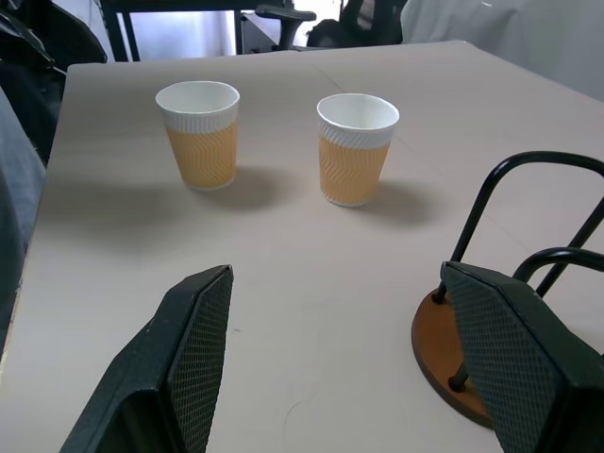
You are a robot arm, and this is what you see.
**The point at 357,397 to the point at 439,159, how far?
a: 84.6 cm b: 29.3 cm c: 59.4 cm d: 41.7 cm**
b

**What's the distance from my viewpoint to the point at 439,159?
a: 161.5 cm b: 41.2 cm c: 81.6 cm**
b

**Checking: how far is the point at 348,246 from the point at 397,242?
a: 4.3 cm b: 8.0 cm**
a

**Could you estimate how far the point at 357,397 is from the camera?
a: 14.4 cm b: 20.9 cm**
b

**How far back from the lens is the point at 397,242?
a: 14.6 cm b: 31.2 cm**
b

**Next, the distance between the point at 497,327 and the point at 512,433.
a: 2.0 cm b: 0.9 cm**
a

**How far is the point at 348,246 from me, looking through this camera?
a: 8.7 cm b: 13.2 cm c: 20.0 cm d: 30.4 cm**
d

